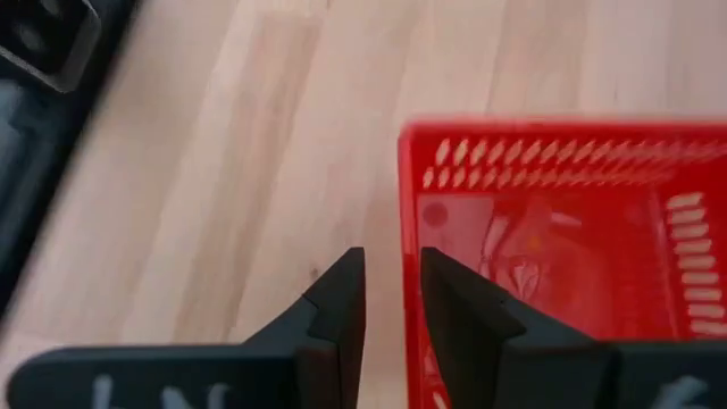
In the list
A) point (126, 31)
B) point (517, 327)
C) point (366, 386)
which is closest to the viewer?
point (517, 327)

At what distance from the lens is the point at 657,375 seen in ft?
0.116

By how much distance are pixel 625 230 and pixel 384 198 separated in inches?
4.69

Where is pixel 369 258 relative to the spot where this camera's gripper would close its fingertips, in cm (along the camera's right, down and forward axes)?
(-0.7, 0.7, 6.7)

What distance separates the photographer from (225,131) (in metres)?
0.186

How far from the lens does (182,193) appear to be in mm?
176

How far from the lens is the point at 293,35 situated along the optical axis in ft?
0.662

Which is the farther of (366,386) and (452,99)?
(452,99)

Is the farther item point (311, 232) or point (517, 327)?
point (311, 232)

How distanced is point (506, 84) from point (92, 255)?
223 millimetres

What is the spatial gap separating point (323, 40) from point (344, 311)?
17.5 centimetres

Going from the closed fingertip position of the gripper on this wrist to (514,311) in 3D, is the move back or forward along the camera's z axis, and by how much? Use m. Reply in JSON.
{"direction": "back", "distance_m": 0.041}

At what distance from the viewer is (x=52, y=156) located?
174mm

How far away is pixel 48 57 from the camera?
0.168m

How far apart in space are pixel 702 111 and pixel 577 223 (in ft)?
0.355

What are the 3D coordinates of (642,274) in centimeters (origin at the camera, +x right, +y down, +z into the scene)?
(13.4, 3.3, 17.6)

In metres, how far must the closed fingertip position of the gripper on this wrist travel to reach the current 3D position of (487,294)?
0.036

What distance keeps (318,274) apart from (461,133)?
90mm

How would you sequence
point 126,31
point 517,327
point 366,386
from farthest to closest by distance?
point 126,31 → point 366,386 → point 517,327

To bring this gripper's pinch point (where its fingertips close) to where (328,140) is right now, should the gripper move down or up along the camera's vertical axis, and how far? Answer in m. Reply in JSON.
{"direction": "up", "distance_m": 0.052}

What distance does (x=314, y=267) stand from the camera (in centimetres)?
17.3

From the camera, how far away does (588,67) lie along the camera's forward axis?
0.208 m

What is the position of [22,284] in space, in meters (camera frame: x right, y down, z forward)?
(-0.150, 0.035, 0.161)

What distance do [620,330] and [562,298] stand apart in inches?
1.17

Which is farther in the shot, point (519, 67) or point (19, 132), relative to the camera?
point (519, 67)

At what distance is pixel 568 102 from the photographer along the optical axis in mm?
202

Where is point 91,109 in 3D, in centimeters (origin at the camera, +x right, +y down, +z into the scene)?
(-13.5, -4.8, 18.2)
